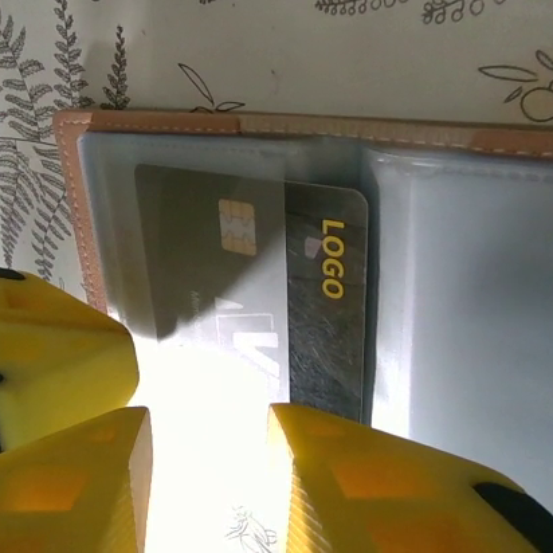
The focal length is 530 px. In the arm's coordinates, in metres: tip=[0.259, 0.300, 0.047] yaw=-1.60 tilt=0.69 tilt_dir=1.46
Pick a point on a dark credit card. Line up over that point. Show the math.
Dark credit card: pixel (321, 291)
Spot straight below the gripper: (290, 356)
Gap right in the image ≈ 0.006 m
Gap up in the image ≈ 0.018 m
Image right, in the arm's axes = (cos(yaw), sin(yaw)) = (cos(-1.60), sin(-1.60)) = (-0.029, -1.000)
Image up, in the arm's axes = (-sin(yaw), cos(yaw)) = (1.000, -0.029)
Move = gap right * image right + gap up * image up = 0.006 * (-0.029, -1.000) + 0.018 * (1.000, -0.029) = (0.018, -0.007) m
New position = tip + move = (0.259, 0.300) + (0.018, -0.007) = (0.277, 0.293) m
Length of the move = sqrt(0.018^2 + (-0.007)^2) = 0.019 m
Already lined up (within 0.02 m)? 0.019 < 0.02, so yes
